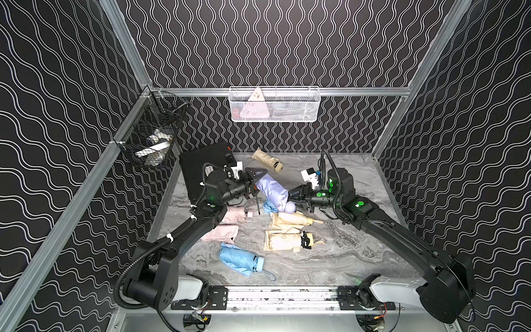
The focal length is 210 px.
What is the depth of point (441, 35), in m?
0.77
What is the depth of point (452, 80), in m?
0.75
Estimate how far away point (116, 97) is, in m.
0.76
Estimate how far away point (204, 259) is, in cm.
85.1
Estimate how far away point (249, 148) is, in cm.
125.4
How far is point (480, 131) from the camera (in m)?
0.64
